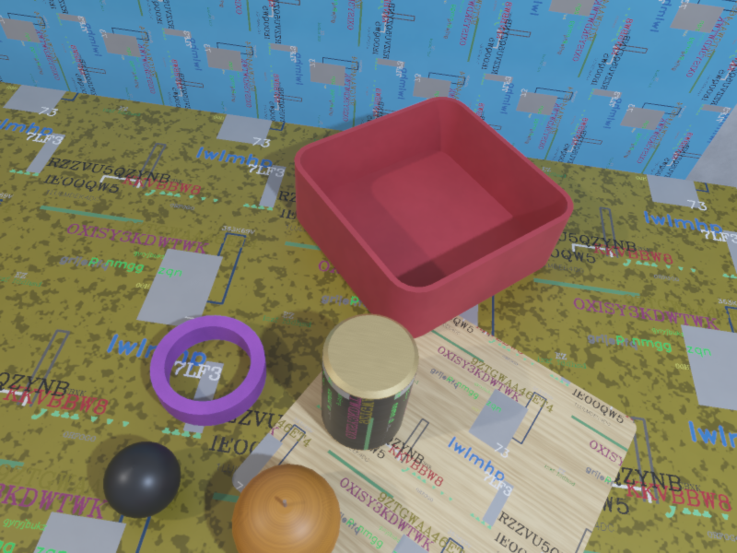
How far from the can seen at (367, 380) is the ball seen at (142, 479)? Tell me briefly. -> Around 18.1 cm, point to point.
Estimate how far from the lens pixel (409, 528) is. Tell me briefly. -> 48.1 cm from the camera.
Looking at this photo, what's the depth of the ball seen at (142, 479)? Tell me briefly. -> That's 43.7 cm.
